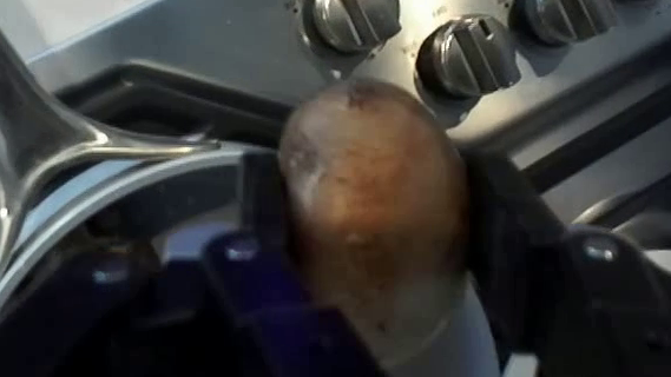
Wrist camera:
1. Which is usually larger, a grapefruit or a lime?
A grapefruit
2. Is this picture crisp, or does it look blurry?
It looks rather blurry, especially around the gripper and what it holds.
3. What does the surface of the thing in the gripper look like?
Mottled brown with darker spots
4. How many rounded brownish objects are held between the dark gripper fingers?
There is one rounded brownish object between the fingers.
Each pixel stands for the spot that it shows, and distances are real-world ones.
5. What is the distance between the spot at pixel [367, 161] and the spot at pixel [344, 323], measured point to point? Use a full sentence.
Taking depth into account, the spot at pixel [367, 161] and the spot at pixel [344, 323] are 6.2 centimetres apart.
